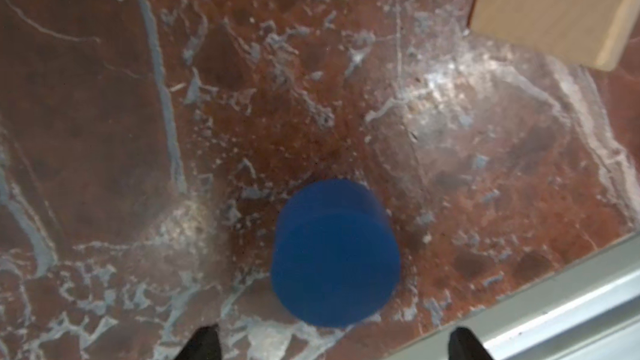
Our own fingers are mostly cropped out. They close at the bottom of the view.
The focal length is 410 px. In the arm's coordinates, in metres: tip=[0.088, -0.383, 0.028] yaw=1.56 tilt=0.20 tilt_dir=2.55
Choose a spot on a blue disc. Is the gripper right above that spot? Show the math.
Blue disc: at (335, 272)
Spot straight below the gripper: (333, 340)
Offset right in the image ≈ 0.001 m
Offset up in the image ≈ 0.018 m
Image right, in the arm's axes = (cos(yaw), sin(yaw)) = (cos(1.56), sin(1.56)) = (0.011, 1.000)
Image up, in the arm's axes = (-sin(yaw), cos(yaw)) = (-1.000, 0.011)
Move = offset right × image right + offset up × image up = 0.001 × (0.011, 1.000) + 0.018 × (-1.000, 0.011) = (-0.018, 0.001) m
Target = tip + move = (0.088, -0.383) + (-0.018, 0.001) = (0.070, -0.382) m
Length of the move = √((-0.018)² + 0.001²) = 0.018 m
Lined up (within 0.02 m)? 0.018 < 0.02, so yes
